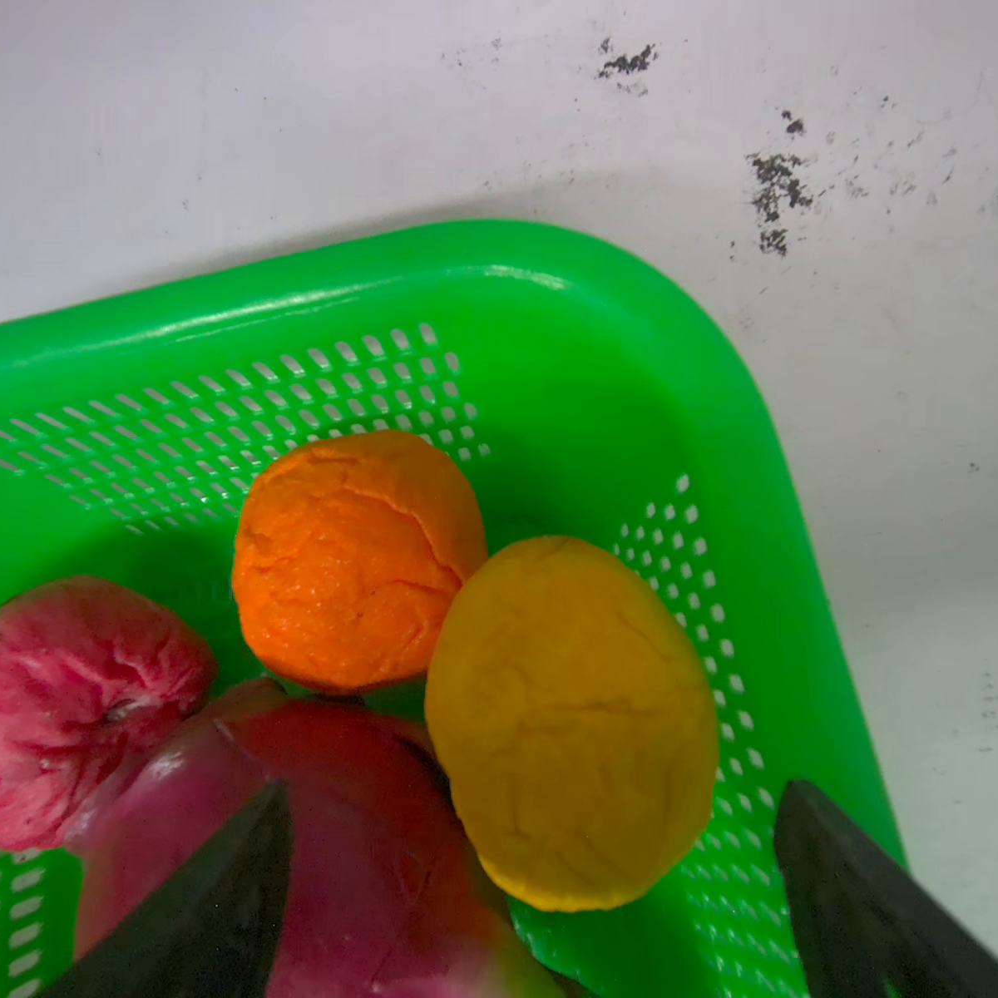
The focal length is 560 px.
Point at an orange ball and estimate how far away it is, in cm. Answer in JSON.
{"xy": [361, 535], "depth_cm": 14.1}
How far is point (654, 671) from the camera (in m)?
0.11
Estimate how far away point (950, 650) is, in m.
0.20
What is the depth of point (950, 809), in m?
0.19
